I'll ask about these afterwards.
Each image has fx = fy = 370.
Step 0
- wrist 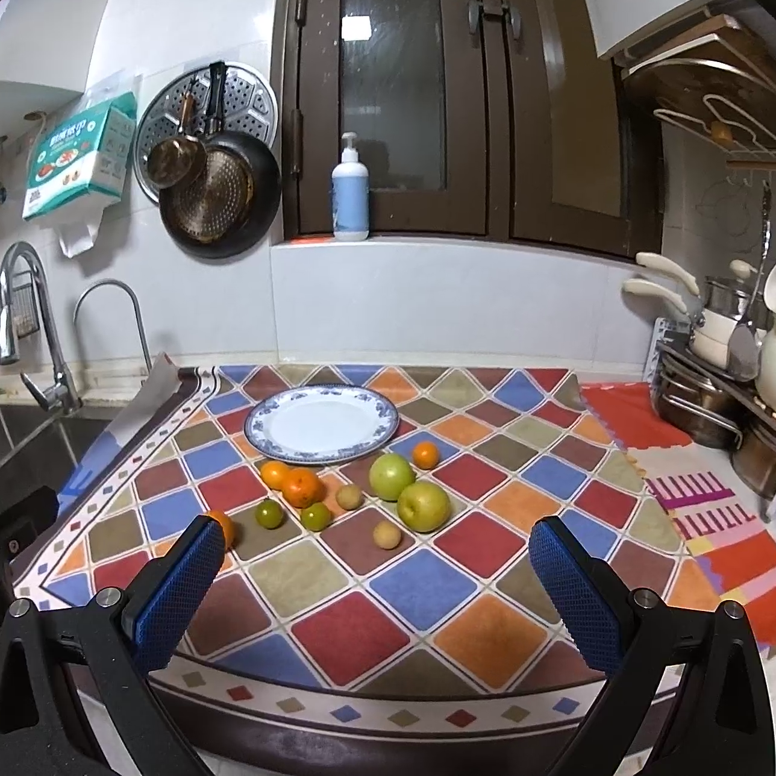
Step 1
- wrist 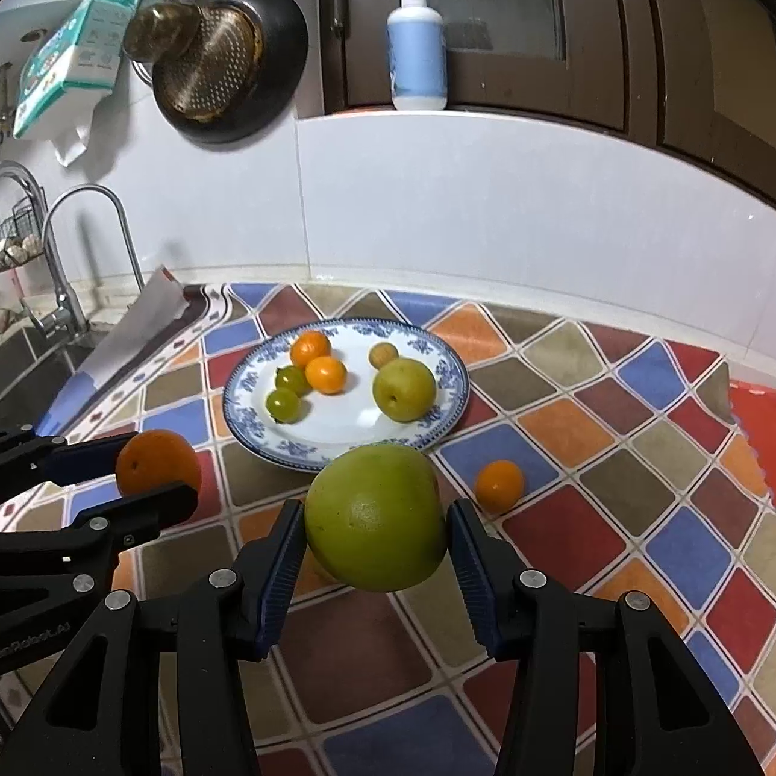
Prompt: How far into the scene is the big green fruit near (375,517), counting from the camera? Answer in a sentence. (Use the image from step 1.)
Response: The big green fruit near (375,517) has a depth from the camera of 9.7 cm.

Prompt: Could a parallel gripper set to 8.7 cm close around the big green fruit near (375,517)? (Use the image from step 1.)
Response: yes

